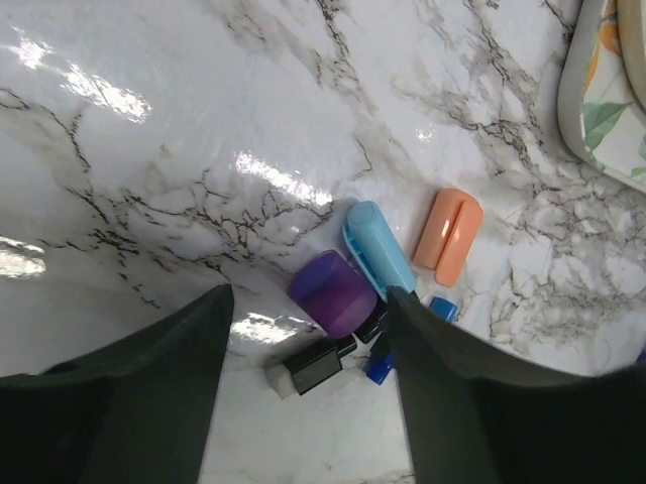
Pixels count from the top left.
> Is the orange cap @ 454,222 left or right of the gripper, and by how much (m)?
0.065 m right or so.
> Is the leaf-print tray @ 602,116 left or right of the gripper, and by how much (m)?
0.175 m right or so.
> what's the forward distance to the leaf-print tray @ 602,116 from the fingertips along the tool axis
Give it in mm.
Estimated 132 mm.
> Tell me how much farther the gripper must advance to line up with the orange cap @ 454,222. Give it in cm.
4.3 cm from the fingertips.
